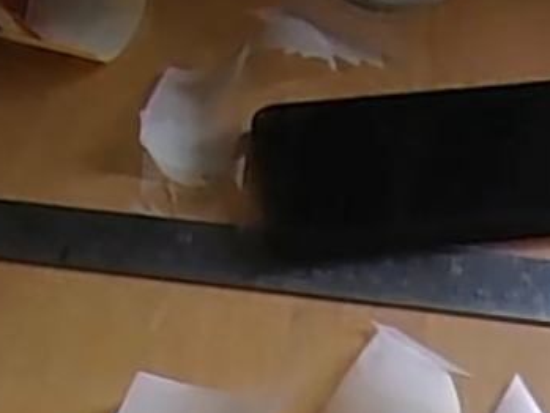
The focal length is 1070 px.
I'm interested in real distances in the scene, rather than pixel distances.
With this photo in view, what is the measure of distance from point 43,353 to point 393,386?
0.125 meters

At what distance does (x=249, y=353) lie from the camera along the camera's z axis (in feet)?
1.240

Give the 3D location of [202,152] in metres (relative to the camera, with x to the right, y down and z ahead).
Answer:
(-0.030, -0.023, 0.444)

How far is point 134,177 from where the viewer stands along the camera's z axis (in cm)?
43.5

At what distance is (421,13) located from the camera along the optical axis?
500mm

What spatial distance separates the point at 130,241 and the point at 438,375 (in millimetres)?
127

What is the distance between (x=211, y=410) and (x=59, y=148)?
0.144m

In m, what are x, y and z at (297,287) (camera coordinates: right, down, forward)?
(0.008, 0.030, 0.399)

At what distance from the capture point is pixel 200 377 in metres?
0.372

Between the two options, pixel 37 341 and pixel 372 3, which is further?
pixel 372 3

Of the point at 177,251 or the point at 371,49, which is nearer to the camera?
the point at 177,251

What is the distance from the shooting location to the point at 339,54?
478 mm

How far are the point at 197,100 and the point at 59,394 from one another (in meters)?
0.152

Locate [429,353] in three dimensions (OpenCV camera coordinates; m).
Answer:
(0.054, 0.052, 0.378)

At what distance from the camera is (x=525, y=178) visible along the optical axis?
0.426 metres

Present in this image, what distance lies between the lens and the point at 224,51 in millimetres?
495

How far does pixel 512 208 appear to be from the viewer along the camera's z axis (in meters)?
0.417

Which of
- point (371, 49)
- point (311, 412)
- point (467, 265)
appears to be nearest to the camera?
point (311, 412)

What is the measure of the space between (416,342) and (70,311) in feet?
0.415

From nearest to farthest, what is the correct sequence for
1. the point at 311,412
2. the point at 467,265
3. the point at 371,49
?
the point at 311,412 → the point at 467,265 → the point at 371,49

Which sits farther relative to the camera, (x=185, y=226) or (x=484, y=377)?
(x=185, y=226)

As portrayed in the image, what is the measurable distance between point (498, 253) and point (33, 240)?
17.8cm

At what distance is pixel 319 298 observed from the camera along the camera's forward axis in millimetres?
397
